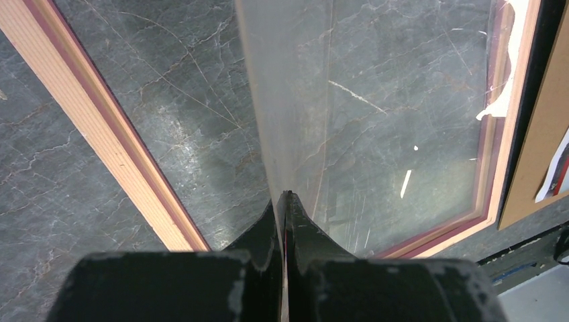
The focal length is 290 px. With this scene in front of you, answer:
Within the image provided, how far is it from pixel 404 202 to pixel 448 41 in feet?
0.538

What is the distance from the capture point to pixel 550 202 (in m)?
0.420

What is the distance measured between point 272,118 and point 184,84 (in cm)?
6.8

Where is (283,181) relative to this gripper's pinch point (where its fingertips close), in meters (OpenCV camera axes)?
(-0.003, -0.002, 0.104)

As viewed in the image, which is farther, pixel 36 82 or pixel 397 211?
pixel 397 211

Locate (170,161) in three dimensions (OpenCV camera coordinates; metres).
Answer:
(-0.085, -0.001, 0.208)

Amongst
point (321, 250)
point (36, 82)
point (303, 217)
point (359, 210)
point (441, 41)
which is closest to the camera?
point (321, 250)

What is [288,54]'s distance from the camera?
20.2 cm

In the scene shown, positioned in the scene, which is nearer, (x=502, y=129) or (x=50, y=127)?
(x=50, y=127)

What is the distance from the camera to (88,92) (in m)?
0.170

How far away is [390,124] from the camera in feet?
0.847

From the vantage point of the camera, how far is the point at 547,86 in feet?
0.906

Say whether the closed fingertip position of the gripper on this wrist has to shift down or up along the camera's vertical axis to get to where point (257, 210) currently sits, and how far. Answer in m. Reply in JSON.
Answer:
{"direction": "down", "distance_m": 0.024}

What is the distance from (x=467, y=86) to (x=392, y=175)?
0.106 metres

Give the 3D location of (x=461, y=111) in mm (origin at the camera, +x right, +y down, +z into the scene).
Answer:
(167, -49, 280)

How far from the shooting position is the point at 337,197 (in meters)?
0.280

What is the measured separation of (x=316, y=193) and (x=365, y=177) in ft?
0.167

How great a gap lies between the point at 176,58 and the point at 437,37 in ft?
0.656

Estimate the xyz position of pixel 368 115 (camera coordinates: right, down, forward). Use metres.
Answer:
(0.066, -0.039, 0.246)

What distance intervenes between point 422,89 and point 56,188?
0.947ft

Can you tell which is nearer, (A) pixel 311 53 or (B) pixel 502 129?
(A) pixel 311 53

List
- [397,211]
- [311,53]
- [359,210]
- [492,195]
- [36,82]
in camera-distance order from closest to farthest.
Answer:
[36,82], [311,53], [359,210], [397,211], [492,195]

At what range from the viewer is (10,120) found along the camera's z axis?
16.5 centimetres

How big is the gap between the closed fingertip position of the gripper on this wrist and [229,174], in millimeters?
92

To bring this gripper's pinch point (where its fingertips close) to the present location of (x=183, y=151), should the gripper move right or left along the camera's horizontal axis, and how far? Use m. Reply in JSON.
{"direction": "left", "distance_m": 0.074}

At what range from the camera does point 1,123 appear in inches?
6.49

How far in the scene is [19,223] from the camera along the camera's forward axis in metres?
0.194
